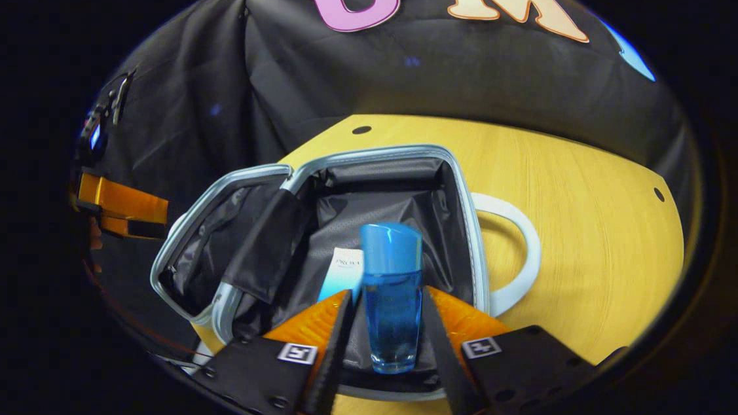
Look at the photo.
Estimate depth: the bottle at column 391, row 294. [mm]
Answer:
121 mm
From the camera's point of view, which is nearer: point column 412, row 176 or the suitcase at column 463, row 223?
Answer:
The suitcase at column 463, row 223
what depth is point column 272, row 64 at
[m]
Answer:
0.572 m
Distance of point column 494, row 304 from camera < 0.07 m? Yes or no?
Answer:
No
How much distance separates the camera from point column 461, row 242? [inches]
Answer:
7.7 in
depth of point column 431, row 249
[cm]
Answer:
24.7 cm
